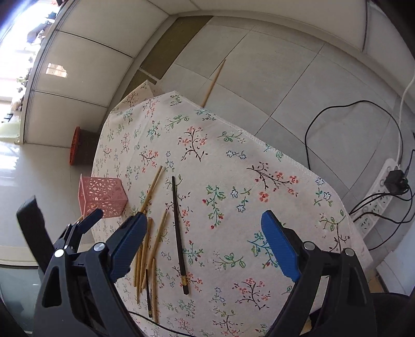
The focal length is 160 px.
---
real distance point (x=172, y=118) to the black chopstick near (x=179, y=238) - 19.2cm
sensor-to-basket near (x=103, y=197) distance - 27.9cm
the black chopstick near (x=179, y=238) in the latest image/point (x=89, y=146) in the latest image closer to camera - the black chopstick near (x=179, y=238) in the latest image
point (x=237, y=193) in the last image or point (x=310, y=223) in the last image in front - point (x=310, y=223) in the last image
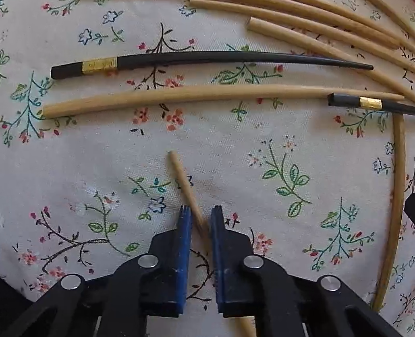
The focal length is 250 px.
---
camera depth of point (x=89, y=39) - 11.8cm
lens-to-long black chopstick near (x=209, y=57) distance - 12.2cm
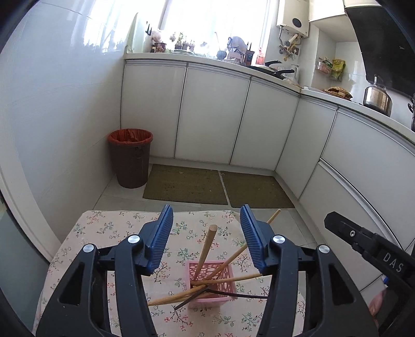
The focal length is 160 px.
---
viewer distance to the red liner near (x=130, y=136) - 91.4cm
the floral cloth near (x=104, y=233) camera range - 32.7cm
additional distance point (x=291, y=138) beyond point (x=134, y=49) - 31.2cm
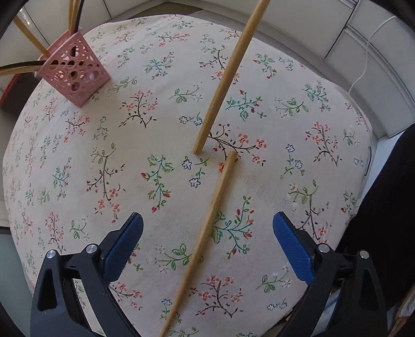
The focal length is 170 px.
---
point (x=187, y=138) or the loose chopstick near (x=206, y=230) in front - the loose chopstick near (x=206, y=230)
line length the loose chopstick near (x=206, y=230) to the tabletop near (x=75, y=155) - 18.4cm
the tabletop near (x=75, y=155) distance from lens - 16.1cm
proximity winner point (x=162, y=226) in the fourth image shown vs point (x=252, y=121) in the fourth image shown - point (x=162, y=226) in the fourth image shown
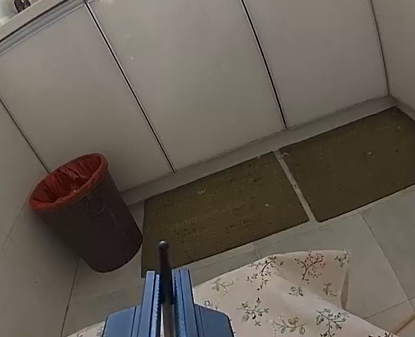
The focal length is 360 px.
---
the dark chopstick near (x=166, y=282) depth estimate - 11.4cm
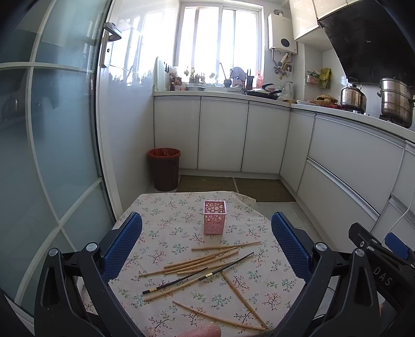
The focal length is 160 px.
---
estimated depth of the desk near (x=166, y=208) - 66.1cm
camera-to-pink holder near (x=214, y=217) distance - 50.4cm
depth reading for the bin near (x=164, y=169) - 117.6cm
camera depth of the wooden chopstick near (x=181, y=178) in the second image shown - 12.6cm
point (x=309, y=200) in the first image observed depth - 14.2cm
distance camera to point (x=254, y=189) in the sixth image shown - 137.7cm
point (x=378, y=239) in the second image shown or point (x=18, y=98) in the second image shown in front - point (x=18, y=98) in the second image shown
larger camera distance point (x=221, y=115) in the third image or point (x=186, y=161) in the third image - point (x=186, y=161) in the third image
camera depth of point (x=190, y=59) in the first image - 61.6cm
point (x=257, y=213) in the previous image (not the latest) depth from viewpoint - 103.6cm
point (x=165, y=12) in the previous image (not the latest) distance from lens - 94.4cm
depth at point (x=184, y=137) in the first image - 23.1cm
